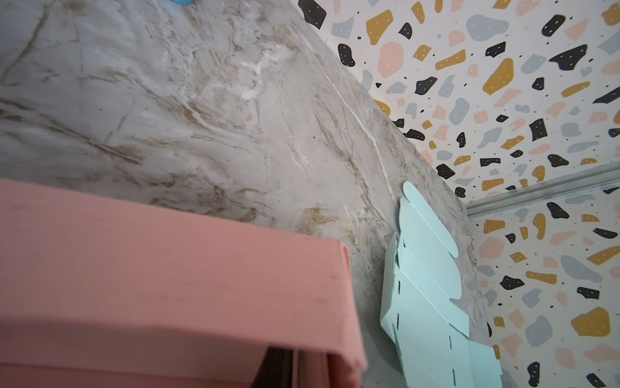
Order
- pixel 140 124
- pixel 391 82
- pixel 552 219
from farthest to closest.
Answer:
pixel 552 219
pixel 391 82
pixel 140 124

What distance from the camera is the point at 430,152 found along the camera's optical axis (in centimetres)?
58.6

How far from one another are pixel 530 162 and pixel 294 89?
60.7 cm

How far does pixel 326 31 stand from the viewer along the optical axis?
434 millimetres

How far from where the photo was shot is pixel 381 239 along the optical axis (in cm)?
33.4

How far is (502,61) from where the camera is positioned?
0.41 metres

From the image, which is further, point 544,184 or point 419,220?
point 544,184

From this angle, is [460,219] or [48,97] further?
[460,219]

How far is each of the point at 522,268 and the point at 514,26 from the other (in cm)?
49.5

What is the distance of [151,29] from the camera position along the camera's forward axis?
0.20m

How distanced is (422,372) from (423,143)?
45.9cm

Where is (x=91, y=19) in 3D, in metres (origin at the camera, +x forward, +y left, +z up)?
(0.172, 0.176, 0.132)

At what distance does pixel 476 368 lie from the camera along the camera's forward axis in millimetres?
356

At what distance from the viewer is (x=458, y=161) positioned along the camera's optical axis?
1.930ft

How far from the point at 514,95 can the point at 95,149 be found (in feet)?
2.13

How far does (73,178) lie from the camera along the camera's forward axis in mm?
139

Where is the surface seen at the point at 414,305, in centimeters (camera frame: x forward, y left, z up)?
(33.2, -15.4, -15.4)

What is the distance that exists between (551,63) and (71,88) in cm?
66.1

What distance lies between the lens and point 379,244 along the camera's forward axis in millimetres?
325

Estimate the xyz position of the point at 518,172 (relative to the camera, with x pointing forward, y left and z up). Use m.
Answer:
(0.573, -0.530, 0.051)

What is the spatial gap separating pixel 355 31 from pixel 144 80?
0.39m

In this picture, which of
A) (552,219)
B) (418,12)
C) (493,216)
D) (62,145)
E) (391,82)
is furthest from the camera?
(493,216)
